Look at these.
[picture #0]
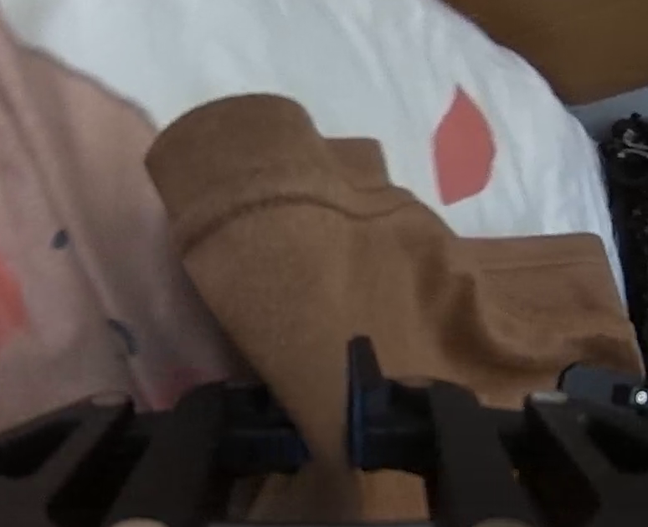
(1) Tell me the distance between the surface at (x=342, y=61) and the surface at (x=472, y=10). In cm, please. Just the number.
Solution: 18.8
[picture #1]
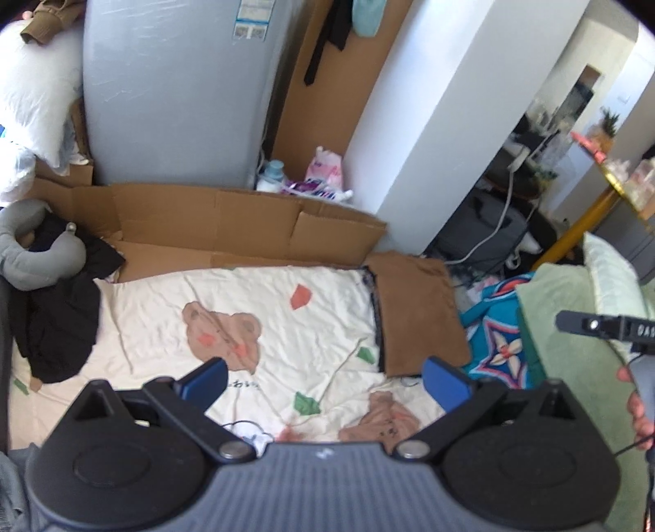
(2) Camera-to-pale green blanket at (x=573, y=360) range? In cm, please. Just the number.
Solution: 42.8
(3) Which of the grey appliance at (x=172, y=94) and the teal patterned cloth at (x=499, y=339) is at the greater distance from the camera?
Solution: teal patterned cloth
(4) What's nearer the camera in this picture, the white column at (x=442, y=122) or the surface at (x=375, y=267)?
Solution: white column at (x=442, y=122)
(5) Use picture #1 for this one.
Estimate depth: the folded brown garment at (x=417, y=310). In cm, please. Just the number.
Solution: 72.8
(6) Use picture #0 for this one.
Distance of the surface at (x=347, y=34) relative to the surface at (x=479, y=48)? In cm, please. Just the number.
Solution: 13.1
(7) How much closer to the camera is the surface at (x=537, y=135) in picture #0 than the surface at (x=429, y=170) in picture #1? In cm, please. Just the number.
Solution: 21.3
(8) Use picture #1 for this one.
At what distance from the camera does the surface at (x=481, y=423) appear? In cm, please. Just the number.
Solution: 7.1
